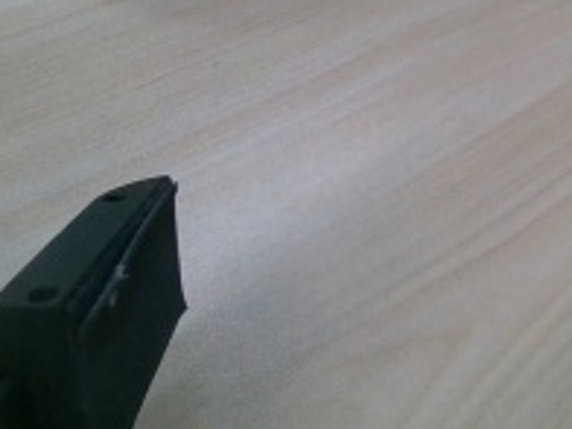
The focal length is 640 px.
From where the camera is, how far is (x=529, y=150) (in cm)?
17.4

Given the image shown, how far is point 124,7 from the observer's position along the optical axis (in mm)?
168

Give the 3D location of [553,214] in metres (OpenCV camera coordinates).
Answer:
(0.072, 0.000, 0.166)

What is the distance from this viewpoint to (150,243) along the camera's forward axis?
0.294ft

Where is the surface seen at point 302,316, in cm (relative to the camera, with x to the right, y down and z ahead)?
(0.4, 2.2, 14.3)

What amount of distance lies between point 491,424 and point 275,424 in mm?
48

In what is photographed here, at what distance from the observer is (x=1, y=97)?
15.1 centimetres

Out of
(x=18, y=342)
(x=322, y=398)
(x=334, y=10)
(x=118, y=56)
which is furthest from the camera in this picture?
(x=334, y=10)

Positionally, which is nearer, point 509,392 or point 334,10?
point 509,392

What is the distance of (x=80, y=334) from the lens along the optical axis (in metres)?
0.069

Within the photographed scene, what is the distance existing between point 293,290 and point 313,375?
0.063ft

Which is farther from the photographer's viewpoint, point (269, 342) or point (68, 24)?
point (68, 24)

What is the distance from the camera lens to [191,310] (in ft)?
0.456

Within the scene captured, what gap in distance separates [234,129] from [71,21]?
0.166 feet

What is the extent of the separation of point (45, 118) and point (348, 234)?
0.076m

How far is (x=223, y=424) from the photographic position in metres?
0.131

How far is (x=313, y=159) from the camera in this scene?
160 millimetres

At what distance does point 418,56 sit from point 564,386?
0.097 m

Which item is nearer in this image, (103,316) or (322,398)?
(103,316)

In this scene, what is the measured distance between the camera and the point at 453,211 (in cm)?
16.1

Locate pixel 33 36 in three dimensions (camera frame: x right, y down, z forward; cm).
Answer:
(-6.2, -4.4, 15.9)

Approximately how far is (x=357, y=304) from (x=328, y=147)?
4.2cm

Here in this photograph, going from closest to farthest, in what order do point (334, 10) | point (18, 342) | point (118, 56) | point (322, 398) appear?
point (18, 342), point (322, 398), point (118, 56), point (334, 10)
